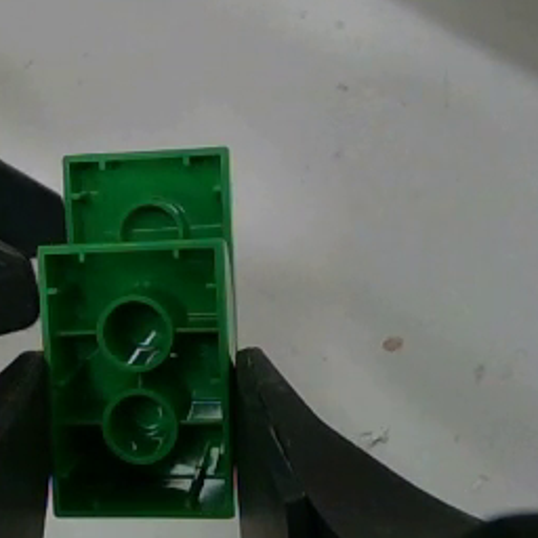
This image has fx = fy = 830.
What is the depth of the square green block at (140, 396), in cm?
14.1
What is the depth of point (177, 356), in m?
0.141
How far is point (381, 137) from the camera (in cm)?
24.2
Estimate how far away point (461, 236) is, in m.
0.225
